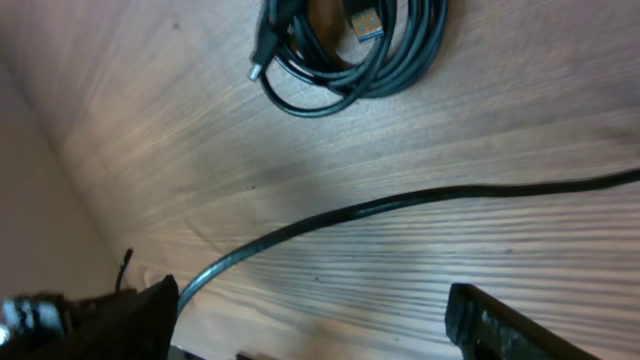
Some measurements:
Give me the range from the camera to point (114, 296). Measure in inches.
~13 inches
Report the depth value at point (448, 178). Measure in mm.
~206 millimetres
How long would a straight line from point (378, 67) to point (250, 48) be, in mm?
~130 millimetres
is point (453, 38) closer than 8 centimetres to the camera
nope
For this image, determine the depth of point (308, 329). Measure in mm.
~375 millimetres
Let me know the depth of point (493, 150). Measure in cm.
~18 centimetres
